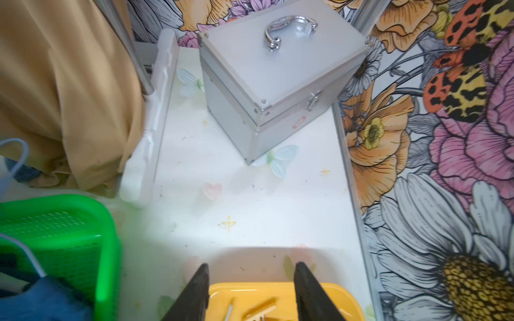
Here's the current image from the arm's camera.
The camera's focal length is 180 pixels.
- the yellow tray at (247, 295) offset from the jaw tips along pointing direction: 111 mm
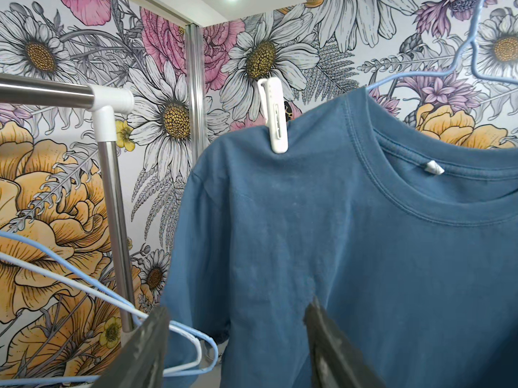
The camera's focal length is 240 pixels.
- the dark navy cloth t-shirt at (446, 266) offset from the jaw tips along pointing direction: 93 mm
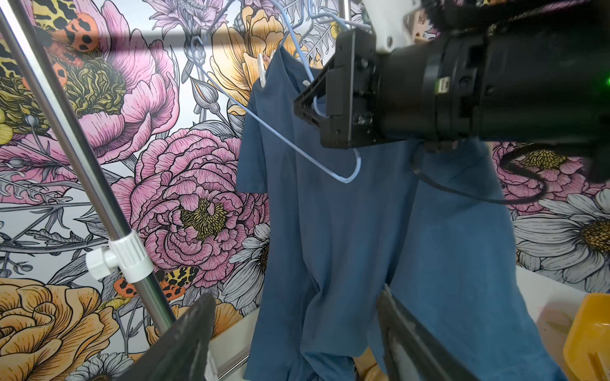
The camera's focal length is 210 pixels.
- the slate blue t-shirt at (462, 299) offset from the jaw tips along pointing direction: 62 mm
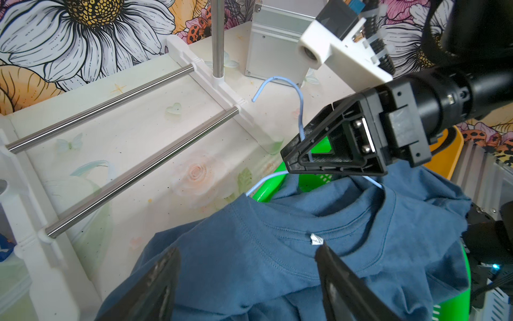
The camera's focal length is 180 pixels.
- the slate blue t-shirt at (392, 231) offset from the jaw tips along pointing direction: 95 mm
